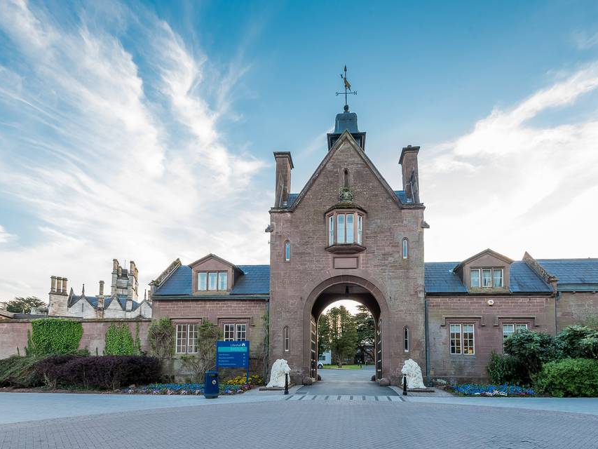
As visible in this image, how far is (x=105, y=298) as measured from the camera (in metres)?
75.5

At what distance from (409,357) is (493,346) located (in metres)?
4.83

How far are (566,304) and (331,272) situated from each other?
13.2 m

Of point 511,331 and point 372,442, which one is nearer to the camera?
point 372,442

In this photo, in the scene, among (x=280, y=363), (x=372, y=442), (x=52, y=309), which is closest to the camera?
(x=372, y=442)

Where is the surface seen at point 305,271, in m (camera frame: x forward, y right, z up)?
(29.80, 0.36, -2.68)

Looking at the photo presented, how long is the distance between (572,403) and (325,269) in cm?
1408

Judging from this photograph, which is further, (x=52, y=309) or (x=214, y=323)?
(x=52, y=309)

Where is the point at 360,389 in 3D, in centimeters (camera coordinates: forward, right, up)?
(2585, 303, -811)

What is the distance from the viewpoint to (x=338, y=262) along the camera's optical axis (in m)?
29.7

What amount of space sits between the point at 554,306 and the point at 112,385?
23.7 metres

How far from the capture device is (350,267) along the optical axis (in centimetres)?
2958

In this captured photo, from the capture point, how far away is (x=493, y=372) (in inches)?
1070

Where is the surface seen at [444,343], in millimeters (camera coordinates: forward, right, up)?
(28994, 8043, -6554)

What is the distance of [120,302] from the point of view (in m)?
72.7

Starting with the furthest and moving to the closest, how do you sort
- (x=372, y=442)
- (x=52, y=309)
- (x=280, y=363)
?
(x=52, y=309) > (x=280, y=363) > (x=372, y=442)

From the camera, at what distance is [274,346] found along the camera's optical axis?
95.1 ft

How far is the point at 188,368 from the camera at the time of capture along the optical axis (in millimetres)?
29967

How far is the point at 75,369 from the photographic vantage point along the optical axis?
25.3 metres

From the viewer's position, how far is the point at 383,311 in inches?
1140

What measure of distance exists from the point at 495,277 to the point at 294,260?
11.5m

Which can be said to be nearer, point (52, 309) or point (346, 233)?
point (346, 233)

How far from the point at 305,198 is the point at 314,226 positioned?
1.77 metres
